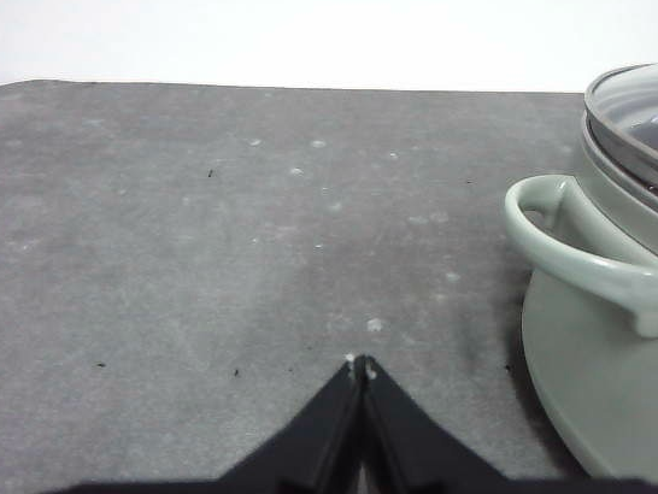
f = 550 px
Question: The surface at 421,68 is how far from the camera in cm? No need to be exact.
Answer: 72 centimeters

Question: Does the surface at 426,316 fall at a range of less than 17 centimeters from the camera? Write 1 for yes and 0 for no.
Answer: 0

Question: How distant is the surface at 259,394 from the surface at 552,366 in cm? No need to be exact.
Answer: 14 centimeters

Question: Tell me the distance from the viewpoint to the surface at 558,412. In cm, please. No need to be exact.
Answer: 23 centimeters

Question: Check whether the distance from the camera to the surface at 626,380 exceeds 7.8 centimeters. Write 1 for yes and 0 for no.
Answer: 1

Question: Which one is deeper in the image, the surface at 552,366 or the surface at 323,275?
Answer: the surface at 323,275

